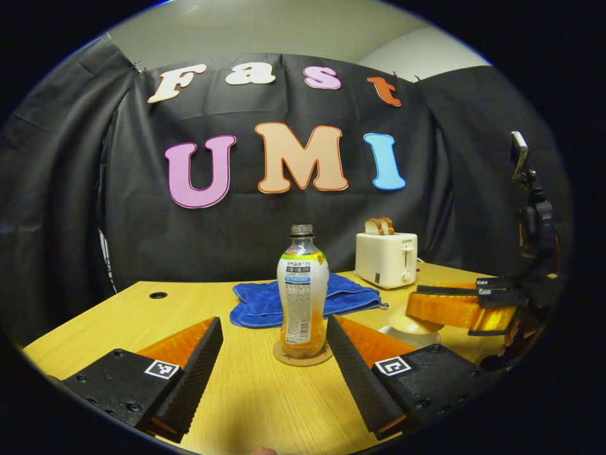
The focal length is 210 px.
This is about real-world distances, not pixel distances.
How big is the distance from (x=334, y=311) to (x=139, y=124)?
948mm

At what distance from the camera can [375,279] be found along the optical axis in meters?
0.513

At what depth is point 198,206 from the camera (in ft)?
2.012

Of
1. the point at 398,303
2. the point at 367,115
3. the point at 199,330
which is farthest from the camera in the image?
the point at 367,115

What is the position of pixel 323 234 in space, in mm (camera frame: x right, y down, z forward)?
(74, 29, 718)

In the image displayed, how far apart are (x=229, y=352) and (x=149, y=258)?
20.53 inches

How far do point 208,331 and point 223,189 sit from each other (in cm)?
61.5

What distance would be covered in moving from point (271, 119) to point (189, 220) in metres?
0.533

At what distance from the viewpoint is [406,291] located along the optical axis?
0.450 m

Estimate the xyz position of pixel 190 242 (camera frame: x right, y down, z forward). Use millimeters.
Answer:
(-374, 56, 600)

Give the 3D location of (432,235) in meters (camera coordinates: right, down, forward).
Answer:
(0.627, 0.037, 0.830)

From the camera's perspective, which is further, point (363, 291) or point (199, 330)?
point (363, 291)

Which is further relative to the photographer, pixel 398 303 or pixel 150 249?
pixel 150 249

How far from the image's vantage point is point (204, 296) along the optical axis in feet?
1.464

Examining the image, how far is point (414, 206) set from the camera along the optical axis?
78.7 centimetres

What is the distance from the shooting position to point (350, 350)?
0.295 feet

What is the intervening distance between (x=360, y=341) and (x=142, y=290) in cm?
60.8

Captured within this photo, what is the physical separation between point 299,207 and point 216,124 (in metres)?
0.480

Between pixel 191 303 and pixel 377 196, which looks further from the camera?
pixel 377 196

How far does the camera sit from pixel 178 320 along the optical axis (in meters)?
0.297

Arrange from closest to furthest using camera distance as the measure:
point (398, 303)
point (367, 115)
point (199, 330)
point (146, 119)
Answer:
point (199, 330) < point (398, 303) < point (146, 119) < point (367, 115)

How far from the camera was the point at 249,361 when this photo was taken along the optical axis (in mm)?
206

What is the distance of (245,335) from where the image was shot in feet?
0.907
